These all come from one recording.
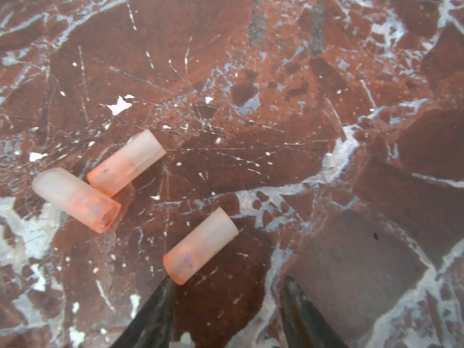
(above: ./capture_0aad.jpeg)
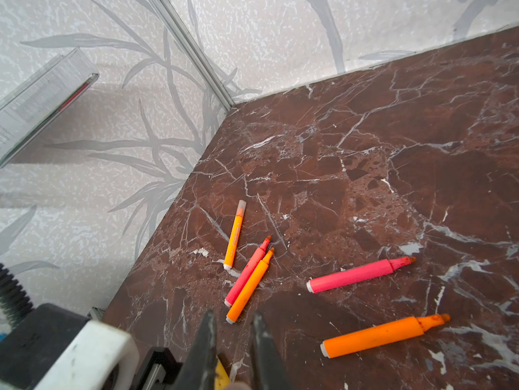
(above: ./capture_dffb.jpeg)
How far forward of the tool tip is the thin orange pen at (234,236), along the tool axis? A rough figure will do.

0.28 m

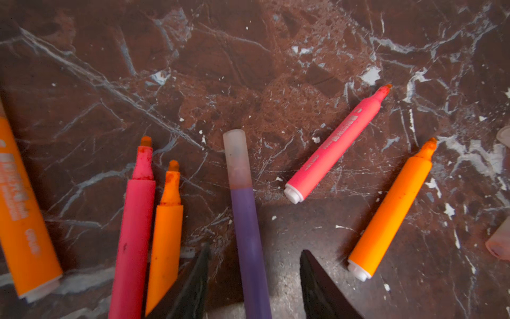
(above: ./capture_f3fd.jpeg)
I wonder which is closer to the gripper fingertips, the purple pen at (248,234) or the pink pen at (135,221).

the purple pen

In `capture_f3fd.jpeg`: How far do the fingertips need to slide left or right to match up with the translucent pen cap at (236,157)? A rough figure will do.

left: 0.01 m

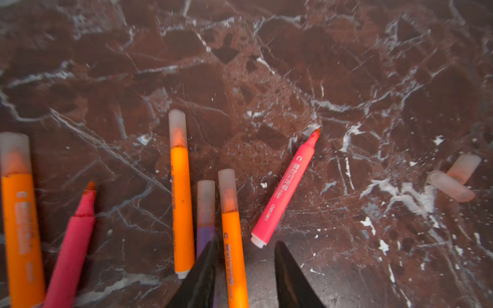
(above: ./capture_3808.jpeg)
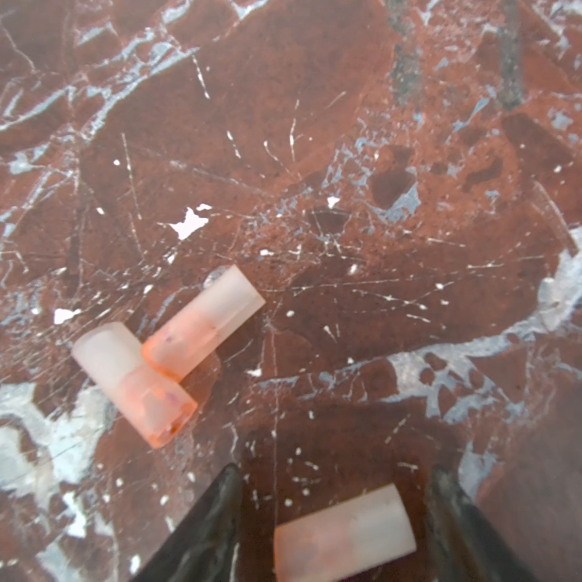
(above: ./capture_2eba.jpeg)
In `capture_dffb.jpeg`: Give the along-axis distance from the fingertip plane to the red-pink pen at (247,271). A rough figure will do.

0.20 m

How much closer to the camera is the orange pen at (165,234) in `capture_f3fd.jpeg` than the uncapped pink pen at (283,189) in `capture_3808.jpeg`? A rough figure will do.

0.05 m

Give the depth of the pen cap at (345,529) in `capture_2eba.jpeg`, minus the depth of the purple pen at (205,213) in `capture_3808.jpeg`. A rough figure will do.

-0.05 m

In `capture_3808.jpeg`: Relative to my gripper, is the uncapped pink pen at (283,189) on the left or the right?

right

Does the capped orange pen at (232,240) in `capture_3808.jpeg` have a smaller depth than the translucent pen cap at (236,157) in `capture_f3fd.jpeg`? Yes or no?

no

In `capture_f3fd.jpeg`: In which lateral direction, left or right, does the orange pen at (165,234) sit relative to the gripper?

left

